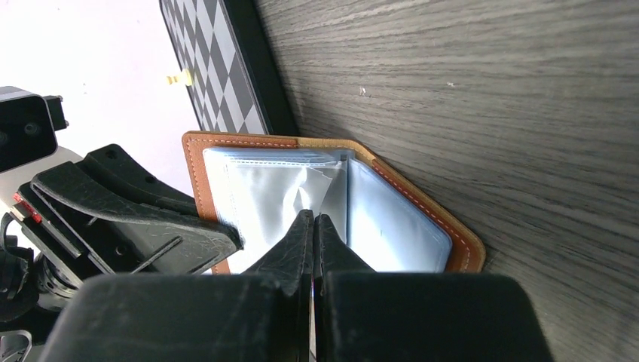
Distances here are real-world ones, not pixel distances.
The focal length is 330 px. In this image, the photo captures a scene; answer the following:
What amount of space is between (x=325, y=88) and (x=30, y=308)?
0.277m

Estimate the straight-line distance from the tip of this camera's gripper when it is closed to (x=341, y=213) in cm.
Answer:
1.5

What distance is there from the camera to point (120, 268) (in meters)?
0.195

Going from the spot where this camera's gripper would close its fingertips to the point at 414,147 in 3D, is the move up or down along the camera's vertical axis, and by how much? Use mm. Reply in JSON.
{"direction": "up", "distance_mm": 29}

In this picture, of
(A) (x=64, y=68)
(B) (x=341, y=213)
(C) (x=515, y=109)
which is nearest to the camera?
(C) (x=515, y=109)

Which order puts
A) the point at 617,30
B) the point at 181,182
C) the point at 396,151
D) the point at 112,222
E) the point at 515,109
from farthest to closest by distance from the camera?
the point at 181,182 > the point at 112,222 > the point at 396,151 > the point at 515,109 > the point at 617,30

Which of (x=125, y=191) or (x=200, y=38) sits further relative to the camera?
(x=200, y=38)

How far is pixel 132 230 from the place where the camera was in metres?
0.192

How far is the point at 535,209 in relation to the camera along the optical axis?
0.273 ft

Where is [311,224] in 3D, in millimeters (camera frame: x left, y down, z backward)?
(4, 16, -126)

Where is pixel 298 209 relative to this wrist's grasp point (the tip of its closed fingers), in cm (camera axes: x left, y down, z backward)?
(0.8, -0.4, -0.7)

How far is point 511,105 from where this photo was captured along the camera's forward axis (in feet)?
0.265

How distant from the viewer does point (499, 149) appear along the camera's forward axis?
87mm

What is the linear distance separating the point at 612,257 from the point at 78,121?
0.705 meters

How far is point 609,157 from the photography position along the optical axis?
66mm

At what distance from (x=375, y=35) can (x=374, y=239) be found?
8.2 centimetres

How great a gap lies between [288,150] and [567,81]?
107 mm

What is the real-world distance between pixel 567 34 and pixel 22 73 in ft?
2.312

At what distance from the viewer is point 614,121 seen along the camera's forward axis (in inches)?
2.49

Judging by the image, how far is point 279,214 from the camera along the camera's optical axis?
161mm

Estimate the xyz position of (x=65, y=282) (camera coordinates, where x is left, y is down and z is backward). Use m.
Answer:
(0.177, 0.070, -0.224)

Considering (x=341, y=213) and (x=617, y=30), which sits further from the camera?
(x=341, y=213)

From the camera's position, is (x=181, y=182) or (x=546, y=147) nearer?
(x=546, y=147)

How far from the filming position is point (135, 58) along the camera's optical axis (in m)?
0.572

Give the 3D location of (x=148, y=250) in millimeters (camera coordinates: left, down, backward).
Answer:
(105, 42, -196)

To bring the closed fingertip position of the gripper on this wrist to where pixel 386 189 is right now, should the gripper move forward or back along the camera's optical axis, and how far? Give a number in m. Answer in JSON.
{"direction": "back", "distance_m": 0.020}

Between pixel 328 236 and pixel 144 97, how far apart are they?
0.614 meters
